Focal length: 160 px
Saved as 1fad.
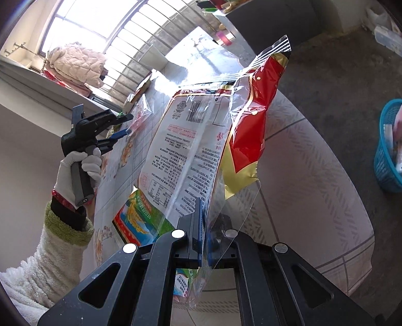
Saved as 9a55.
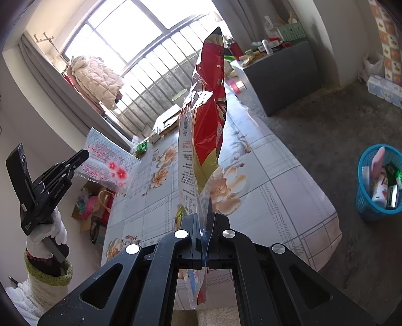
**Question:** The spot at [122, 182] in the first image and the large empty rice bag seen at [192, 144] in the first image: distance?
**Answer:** That's roughly 9.2 in.

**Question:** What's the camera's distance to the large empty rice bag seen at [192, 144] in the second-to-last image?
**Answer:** Its depth is about 6.8 in.

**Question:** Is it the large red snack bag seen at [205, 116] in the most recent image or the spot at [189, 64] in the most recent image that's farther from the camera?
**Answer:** The spot at [189, 64] in the most recent image, it's more distant.

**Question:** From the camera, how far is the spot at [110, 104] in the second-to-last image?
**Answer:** Looks like 59.5 in.

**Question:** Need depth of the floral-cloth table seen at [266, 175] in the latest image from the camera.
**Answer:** 9.0 in or so.

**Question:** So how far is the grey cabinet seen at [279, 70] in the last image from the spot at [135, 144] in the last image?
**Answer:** Just about 58.2 in.

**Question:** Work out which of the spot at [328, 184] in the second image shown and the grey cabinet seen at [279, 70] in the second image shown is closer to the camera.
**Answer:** The spot at [328, 184] in the second image shown is the nearer one.

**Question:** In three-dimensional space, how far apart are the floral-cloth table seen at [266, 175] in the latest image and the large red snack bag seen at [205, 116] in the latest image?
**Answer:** That's roughly 7.2 in.

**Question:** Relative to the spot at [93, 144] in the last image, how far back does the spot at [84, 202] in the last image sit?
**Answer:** 36.5 in farther.

